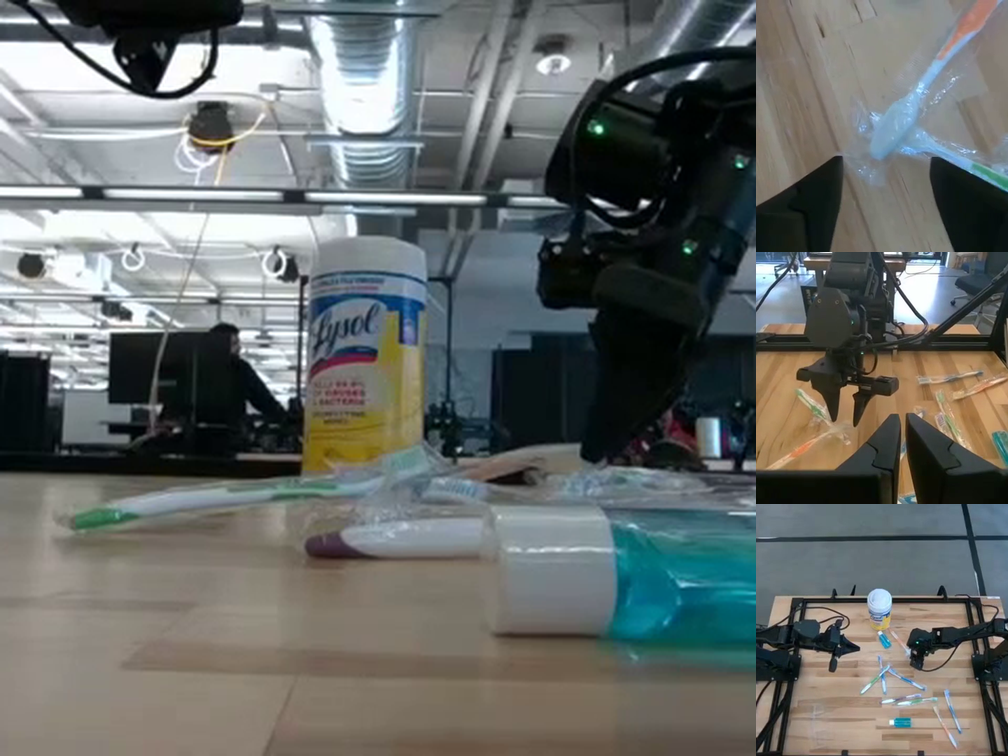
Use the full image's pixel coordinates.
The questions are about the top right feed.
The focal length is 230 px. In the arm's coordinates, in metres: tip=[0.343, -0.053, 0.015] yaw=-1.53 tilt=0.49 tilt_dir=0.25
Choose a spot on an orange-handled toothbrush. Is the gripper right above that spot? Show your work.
Orange-handled toothbrush: at (921, 91)
Going straight down, the gripper lands at: (887, 163)
Error right in the picture ≈ 0.021 m
Error up in the picture ≈ 0.043 m
Picture right, in the arm's axes = (cos(yaw), sin(yaw)) = (cos(-1.53), sin(-1.53)) = (0.041, -0.999)
Picture up, in the arm's axes = (-sin(yaw), cos(yaw)) = (0.999, 0.041)
Move = error right × picture right + error up × picture up = 0.021 × (0.041, -0.999) + 0.043 × (0.999, 0.041) = (0.044, -0.019) m
New position = tip + move = (0.343, -0.053) + (0.044, -0.019) = (0.387, -0.072) m
Distance to move = √(0.044² + (-0.019)²) = 0.048 m
Lined up (within 0.02 m)? 0.048 ≥ 0.02, so no
